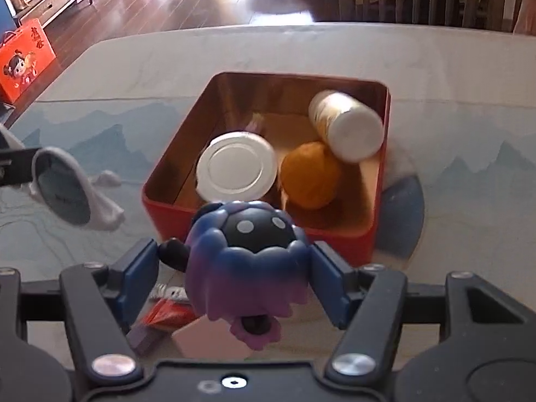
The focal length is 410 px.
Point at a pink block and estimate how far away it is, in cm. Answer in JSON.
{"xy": [209, 344], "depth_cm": 25.6}
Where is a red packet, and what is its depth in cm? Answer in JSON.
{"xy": [168, 314], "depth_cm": 28.0}
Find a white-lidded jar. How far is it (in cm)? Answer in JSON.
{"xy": [237, 163], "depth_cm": 34.7}
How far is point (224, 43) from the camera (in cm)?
58.5
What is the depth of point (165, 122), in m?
0.475
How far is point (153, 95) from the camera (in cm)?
52.0
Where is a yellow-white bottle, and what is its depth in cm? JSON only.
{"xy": [345, 117], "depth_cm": 29.4}
